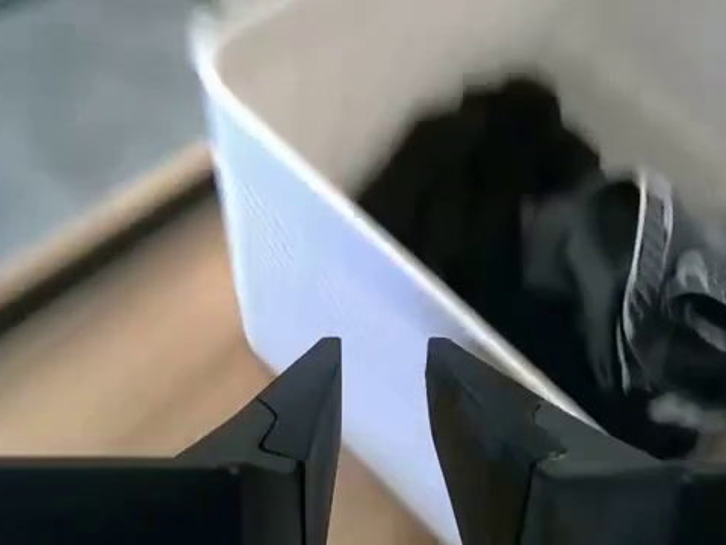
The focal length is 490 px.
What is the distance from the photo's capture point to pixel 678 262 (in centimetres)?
23.1

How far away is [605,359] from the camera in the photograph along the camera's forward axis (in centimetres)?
23.5

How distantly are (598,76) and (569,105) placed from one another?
2.2 centimetres

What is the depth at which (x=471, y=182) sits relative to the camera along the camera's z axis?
0.909ft

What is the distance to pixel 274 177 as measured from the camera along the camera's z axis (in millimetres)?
139

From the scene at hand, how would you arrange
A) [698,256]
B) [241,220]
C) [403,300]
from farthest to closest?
[698,256] > [241,220] > [403,300]

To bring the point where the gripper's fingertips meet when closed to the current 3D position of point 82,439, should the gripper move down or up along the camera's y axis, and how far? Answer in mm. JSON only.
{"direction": "down", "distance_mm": 71}

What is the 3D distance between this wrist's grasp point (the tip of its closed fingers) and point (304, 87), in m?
0.135

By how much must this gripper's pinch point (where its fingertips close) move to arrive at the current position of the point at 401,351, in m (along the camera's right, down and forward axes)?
(0.006, 0.004, 0.041)

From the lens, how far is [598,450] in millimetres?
61

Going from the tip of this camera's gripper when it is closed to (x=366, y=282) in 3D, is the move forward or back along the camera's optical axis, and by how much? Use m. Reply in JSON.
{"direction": "forward", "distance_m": 0.030}

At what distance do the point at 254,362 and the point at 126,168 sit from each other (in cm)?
120.6

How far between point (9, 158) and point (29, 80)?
264 mm

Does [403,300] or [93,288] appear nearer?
[403,300]

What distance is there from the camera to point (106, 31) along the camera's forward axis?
1465 mm

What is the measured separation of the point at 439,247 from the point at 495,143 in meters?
0.074

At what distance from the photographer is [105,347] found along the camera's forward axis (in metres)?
0.279

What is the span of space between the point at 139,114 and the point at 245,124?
4.760 ft

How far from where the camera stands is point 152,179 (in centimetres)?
32.0

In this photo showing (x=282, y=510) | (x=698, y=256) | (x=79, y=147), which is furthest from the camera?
(x=79, y=147)

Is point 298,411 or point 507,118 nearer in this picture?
point 298,411

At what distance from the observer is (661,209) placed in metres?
0.235

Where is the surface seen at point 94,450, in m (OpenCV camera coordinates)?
(-0.145, 0.096, 0.257)

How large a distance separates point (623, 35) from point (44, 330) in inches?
15.01

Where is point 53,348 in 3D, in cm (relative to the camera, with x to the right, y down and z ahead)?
(-17.7, 4.4, 27.1)

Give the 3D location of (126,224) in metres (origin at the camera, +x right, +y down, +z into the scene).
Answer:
(-0.151, -0.030, 0.305)
